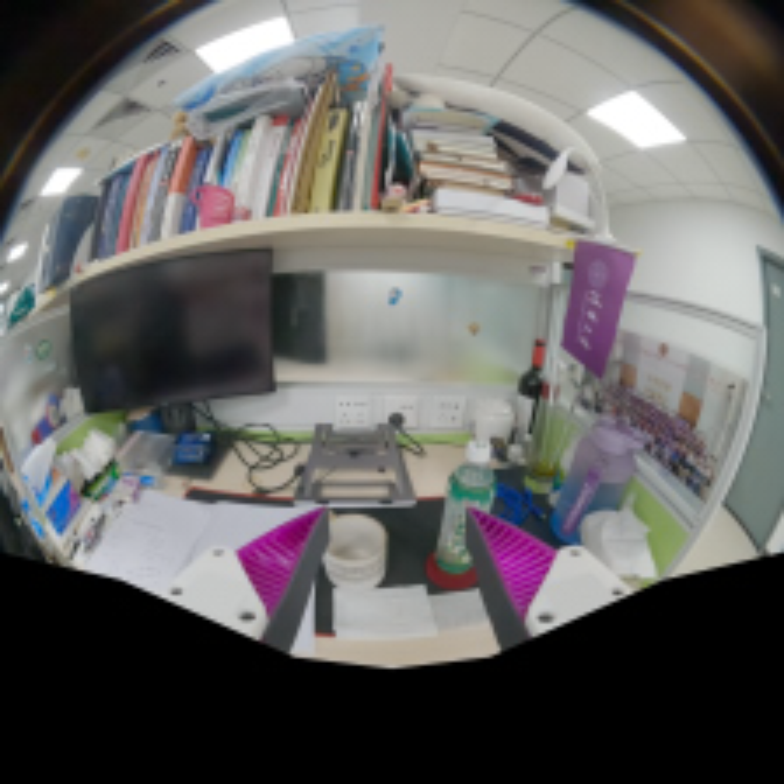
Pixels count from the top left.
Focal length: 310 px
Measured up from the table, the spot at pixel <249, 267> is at 422 mm.
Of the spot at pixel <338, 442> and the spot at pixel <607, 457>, the spot at pixel <338, 442> is lower.
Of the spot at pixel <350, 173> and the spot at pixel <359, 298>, the spot at pixel <359, 298> is lower.
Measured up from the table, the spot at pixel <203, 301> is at 363 mm.
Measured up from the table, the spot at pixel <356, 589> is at 15 mm.
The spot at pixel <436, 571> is 0 mm above the table.
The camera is 388 mm above the table.
